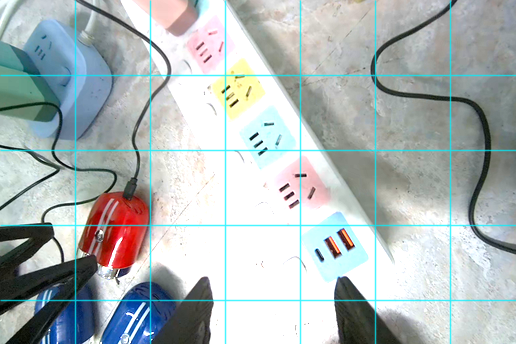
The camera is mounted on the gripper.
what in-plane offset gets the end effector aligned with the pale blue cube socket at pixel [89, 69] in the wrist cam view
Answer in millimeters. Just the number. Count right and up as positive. (-177, +67)
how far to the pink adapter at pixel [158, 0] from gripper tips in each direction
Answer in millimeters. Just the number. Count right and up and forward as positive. (-78, +112, +121)
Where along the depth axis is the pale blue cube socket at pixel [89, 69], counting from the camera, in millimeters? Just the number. 218
